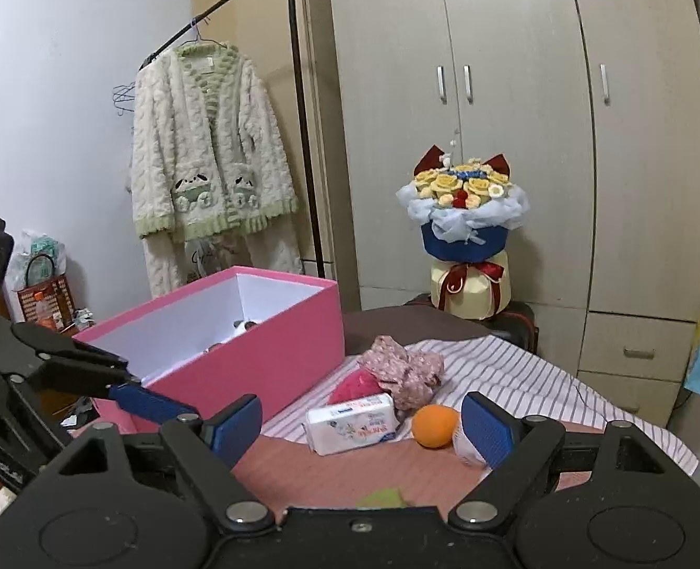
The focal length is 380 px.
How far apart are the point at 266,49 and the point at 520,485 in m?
1.557

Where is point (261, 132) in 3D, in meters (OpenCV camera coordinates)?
(-0.296, -0.511, 1.211)

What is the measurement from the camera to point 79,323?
3.746 feet

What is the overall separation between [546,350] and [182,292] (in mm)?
946

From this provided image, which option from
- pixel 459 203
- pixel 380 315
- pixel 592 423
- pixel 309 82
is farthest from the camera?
pixel 309 82

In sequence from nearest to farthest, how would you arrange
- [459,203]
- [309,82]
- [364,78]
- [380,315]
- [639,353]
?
[380,315] → [459,203] → [639,353] → [364,78] → [309,82]

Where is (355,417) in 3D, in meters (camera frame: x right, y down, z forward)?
(0.004, 0.119, 0.336)

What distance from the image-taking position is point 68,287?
126.2cm

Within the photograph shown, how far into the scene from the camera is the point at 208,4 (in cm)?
143.5

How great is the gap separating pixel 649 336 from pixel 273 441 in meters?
0.998

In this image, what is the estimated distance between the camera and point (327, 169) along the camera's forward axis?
1.327 m

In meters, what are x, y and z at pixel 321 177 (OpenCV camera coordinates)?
(-0.101, -0.376, 1.328)

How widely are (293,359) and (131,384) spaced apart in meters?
0.229

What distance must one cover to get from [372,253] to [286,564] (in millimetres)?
1161

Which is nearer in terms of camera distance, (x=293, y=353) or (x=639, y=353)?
(x=293, y=353)

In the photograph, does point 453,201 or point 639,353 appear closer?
point 453,201

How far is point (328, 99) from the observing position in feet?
4.190

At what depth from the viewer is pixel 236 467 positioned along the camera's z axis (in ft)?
1.078

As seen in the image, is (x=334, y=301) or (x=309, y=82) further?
(x=309, y=82)

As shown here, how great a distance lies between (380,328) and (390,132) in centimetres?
66.9

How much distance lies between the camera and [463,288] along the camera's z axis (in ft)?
2.775

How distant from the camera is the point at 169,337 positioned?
50.1 centimetres

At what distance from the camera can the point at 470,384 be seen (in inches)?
16.50
